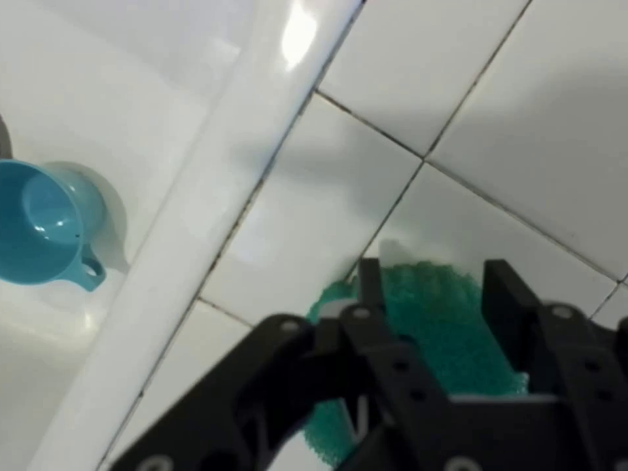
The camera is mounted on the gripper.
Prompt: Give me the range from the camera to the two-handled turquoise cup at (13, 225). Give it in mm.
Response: 412

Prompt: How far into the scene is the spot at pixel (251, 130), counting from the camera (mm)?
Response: 214

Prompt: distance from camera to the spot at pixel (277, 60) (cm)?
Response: 20.5

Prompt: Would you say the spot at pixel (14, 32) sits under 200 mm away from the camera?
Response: no

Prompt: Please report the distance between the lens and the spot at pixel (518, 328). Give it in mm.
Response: 133

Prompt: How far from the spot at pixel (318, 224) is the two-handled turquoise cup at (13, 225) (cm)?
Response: 31.2

